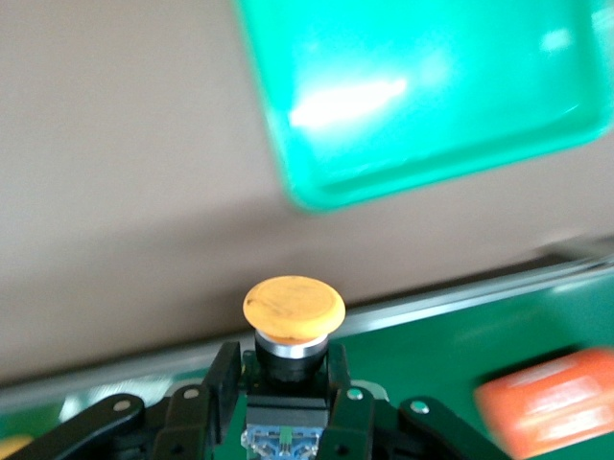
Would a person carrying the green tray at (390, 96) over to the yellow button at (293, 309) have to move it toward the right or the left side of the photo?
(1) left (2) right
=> 1
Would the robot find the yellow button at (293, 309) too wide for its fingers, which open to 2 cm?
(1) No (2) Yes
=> 2
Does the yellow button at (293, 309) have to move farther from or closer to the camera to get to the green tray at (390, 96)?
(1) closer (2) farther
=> 2
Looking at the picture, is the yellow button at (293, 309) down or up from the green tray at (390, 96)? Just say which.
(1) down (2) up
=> 1
